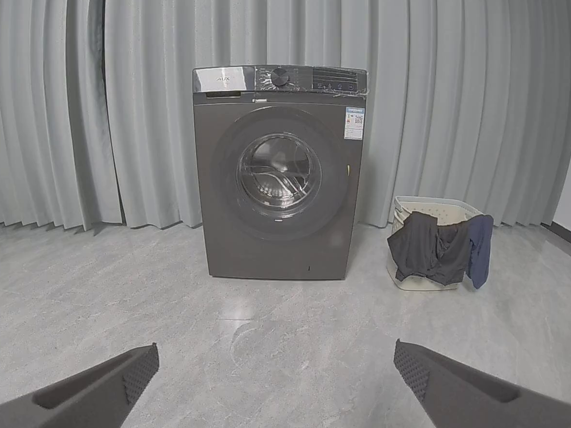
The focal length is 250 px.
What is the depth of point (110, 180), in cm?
141.3
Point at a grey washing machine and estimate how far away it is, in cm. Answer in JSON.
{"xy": [279, 133], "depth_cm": 81.3}
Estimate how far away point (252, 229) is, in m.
0.93
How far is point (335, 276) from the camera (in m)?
1.04
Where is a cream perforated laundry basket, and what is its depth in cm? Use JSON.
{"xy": [447, 210], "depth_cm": 105.5}
